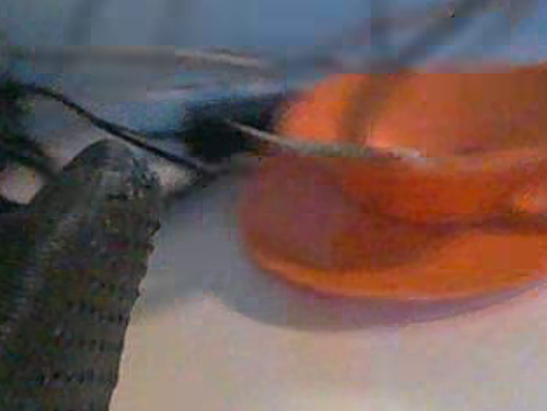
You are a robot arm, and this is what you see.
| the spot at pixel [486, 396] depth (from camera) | 10.9 inches |
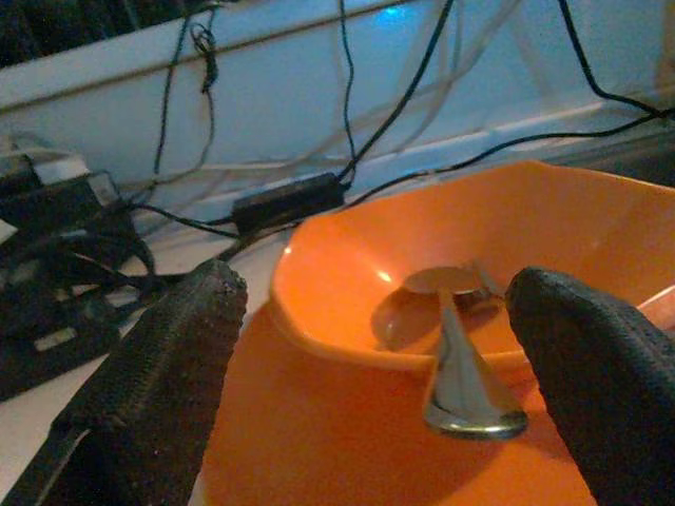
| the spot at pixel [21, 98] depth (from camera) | 20.0 inches |
